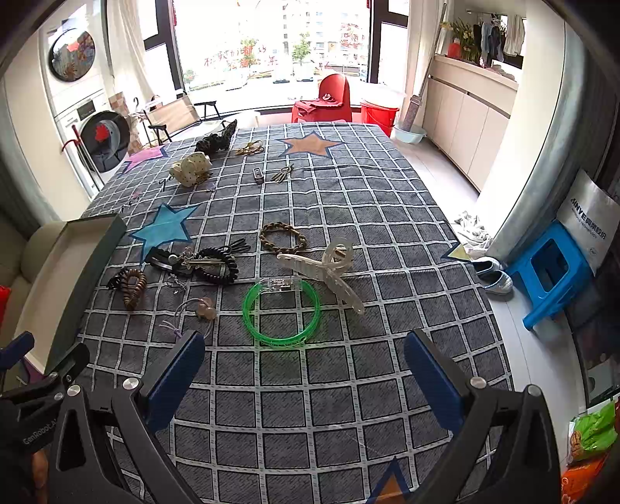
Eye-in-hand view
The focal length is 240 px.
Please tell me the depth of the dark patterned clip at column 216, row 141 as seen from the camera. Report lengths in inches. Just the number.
17.5
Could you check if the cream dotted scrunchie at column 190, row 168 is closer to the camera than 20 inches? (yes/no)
Yes.
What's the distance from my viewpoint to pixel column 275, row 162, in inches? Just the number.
16.8
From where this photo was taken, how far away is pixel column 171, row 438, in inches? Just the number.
6.1
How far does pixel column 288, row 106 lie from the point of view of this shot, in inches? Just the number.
71.1
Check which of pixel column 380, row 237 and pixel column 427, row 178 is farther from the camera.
pixel column 427, row 178
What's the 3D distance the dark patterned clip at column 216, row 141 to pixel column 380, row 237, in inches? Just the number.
15.7
